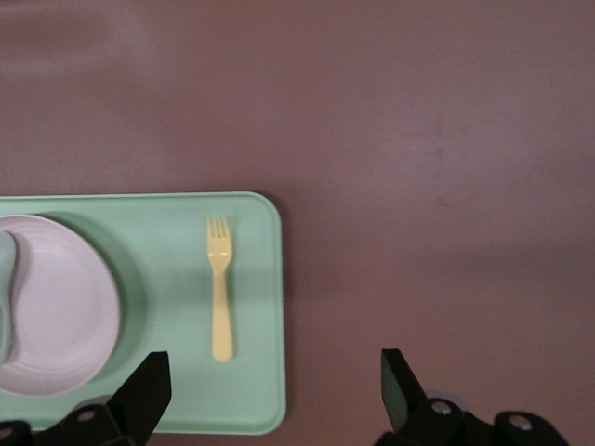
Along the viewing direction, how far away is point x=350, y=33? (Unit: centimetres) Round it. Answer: 34
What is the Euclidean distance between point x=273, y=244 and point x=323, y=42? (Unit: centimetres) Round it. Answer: 21
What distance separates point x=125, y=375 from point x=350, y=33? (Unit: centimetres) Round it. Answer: 43
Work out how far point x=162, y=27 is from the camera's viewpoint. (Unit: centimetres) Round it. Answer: 35
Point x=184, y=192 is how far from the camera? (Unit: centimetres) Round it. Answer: 37
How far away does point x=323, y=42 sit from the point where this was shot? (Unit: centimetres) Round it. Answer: 35
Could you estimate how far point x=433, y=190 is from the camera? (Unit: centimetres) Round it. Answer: 36
